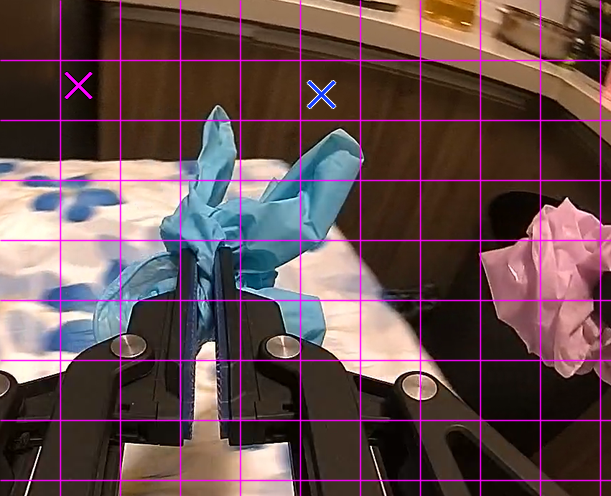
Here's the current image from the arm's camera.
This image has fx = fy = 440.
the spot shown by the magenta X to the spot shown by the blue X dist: 48.7 cm
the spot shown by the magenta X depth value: 73.9 cm
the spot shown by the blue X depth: 80.1 cm
